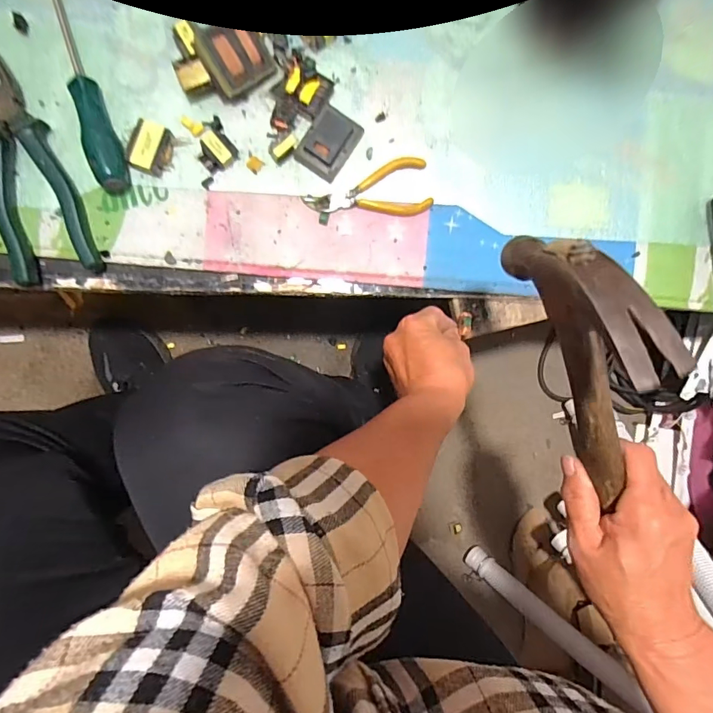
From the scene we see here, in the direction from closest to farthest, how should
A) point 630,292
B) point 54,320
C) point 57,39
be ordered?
point 630,292, point 57,39, point 54,320

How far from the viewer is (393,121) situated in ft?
1.384

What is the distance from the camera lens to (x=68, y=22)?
40.2cm

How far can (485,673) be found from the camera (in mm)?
220

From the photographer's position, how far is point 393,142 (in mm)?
422

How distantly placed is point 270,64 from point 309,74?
0.037m

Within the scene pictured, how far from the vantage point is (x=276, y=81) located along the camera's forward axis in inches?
16.16

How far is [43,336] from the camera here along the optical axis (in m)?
0.678

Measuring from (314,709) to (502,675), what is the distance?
11.1 cm

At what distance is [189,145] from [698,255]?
1.629 ft

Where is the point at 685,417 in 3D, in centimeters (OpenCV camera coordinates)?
(52.3, 9.7, 72.3)

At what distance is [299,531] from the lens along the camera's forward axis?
189 millimetres

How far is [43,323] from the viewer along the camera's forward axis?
668mm

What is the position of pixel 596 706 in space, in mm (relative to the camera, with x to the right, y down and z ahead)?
(112, 163, 211)

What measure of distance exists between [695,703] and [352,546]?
0.781 ft

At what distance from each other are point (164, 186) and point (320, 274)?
0.528ft

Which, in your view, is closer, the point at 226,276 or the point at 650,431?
the point at 226,276

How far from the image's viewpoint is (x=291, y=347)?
2.334 ft

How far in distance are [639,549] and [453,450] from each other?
466 millimetres

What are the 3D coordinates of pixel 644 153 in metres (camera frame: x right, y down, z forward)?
(0.276, -0.195, 0.437)

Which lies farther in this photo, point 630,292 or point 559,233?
point 559,233

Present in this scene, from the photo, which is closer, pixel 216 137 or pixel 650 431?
pixel 216 137

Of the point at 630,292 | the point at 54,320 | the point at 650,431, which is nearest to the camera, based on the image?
the point at 630,292
